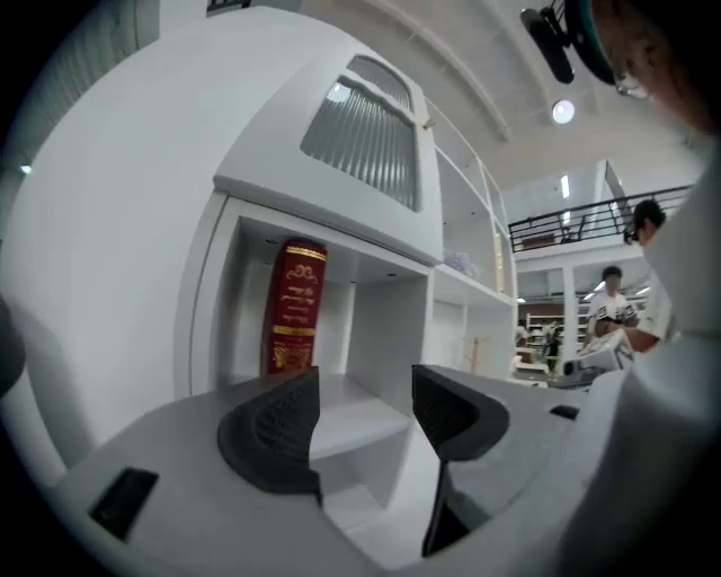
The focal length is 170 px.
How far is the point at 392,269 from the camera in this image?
0.248 meters

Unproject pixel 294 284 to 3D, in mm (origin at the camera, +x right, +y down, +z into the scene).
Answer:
(-64, -3, 155)

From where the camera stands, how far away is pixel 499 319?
68.0 centimetres

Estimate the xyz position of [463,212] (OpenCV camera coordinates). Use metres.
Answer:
(0.380, -0.283, 0.555)

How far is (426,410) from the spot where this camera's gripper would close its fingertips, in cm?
4.7

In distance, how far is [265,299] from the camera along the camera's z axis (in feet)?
1.099

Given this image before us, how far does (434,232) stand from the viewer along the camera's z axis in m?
0.244

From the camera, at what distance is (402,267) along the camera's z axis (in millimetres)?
233

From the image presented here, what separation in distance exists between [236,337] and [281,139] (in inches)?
13.80

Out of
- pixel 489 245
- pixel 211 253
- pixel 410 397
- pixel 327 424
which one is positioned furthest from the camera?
pixel 489 245

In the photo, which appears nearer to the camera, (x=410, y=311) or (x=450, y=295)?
(x=410, y=311)

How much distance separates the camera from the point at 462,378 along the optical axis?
0.061 metres

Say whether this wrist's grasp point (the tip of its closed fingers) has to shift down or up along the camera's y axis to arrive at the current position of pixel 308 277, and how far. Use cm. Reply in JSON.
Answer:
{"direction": "up", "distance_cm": 6.3}

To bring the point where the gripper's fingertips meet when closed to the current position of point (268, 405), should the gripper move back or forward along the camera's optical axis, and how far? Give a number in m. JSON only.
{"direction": "back", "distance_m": 0.063}

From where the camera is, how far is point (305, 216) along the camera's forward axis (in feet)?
0.502

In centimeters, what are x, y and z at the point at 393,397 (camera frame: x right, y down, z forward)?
(5.3, 18.8, 25.9)

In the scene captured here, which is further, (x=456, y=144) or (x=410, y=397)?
(x=456, y=144)

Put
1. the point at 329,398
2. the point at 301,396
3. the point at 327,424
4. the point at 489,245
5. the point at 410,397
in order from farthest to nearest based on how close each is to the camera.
1. the point at 489,245
2. the point at 329,398
3. the point at 410,397
4. the point at 327,424
5. the point at 301,396

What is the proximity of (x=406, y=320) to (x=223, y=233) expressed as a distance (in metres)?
0.266

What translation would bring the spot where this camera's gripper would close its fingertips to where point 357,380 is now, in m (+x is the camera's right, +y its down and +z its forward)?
(-0.019, 0.156, 0.243)

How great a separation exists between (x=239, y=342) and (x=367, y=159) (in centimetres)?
39.7

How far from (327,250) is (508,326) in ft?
2.884

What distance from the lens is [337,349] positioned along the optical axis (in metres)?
0.416

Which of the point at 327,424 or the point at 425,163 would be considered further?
the point at 425,163

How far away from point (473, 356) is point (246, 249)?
89.0 centimetres

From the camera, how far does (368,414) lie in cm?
23.1

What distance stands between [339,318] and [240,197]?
1.137 feet
